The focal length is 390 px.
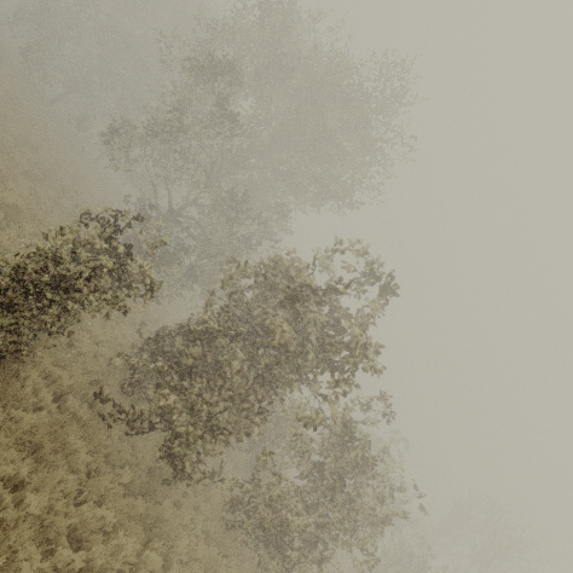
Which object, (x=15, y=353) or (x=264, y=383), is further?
(x=264, y=383)

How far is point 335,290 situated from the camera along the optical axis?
7.33 m

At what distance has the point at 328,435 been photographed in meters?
9.76

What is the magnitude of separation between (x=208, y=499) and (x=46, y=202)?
12961mm

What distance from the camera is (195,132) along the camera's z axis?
16172 millimetres

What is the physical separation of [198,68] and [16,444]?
1475 cm

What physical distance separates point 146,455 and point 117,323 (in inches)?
269

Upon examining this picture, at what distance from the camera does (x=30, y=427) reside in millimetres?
6775

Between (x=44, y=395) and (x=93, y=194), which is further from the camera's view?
(x=93, y=194)

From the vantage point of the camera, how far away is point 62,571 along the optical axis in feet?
18.8

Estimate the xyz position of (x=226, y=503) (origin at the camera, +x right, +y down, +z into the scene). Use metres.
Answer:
(-1.72, 6.12, 10.60)

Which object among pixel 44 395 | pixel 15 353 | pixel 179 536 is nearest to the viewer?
pixel 15 353

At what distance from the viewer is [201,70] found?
15524mm

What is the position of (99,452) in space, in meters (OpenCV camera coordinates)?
(-4.06, 3.60, 7.95)

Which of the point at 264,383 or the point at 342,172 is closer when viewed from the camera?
the point at 264,383

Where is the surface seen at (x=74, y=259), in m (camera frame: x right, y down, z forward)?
(-4.40, -0.56, 7.68)

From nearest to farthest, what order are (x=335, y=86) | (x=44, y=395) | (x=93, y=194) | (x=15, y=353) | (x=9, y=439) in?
(x=9, y=439) → (x=15, y=353) → (x=44, y=395) → (x=335, y=86) → (x=93, y=194)

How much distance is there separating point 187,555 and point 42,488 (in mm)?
3936

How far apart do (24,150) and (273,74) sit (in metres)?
12.5

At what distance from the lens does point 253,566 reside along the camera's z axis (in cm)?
1131

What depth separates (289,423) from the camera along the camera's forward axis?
15828 millimetres

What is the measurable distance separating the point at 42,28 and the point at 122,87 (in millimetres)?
8843
